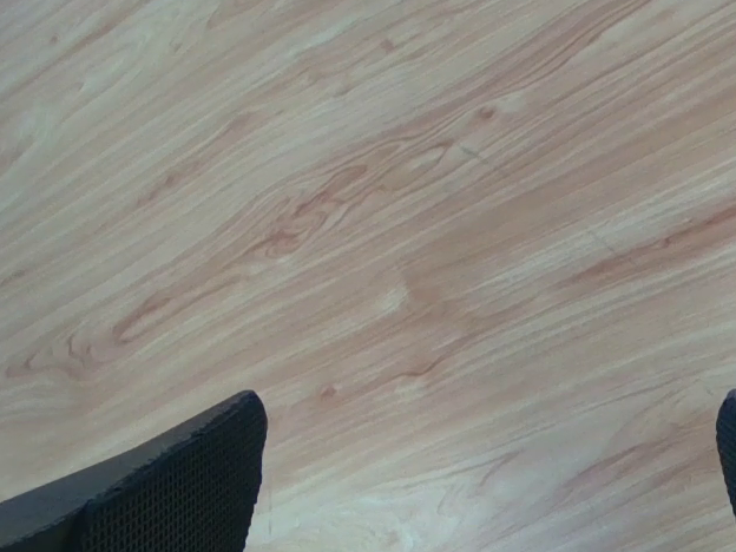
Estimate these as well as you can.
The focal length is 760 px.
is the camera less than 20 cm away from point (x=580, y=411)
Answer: No.
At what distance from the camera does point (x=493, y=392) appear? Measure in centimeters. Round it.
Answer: The estimated depth of point (x=493, y=392) from the camera is 40 cm.
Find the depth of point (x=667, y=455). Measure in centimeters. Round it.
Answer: Measured from the camera, point (x=667, y=455) is 35 cm away.
